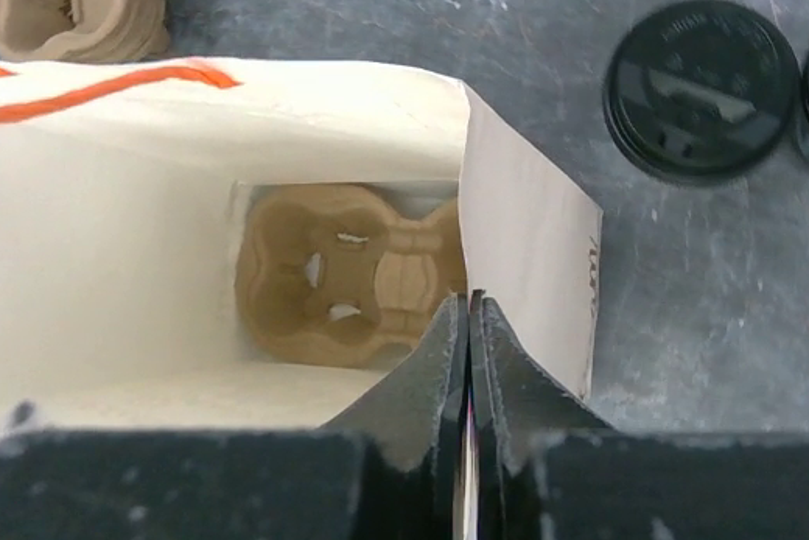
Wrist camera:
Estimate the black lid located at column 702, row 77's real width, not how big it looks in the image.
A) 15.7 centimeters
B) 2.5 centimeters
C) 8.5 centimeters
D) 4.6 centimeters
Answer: C
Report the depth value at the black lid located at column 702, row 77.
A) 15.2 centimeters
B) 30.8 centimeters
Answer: B
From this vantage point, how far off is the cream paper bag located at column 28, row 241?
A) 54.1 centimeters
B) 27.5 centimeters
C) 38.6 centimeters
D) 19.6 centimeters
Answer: B
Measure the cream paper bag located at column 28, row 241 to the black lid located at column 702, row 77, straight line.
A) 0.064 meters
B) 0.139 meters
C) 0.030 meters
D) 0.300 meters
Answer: D
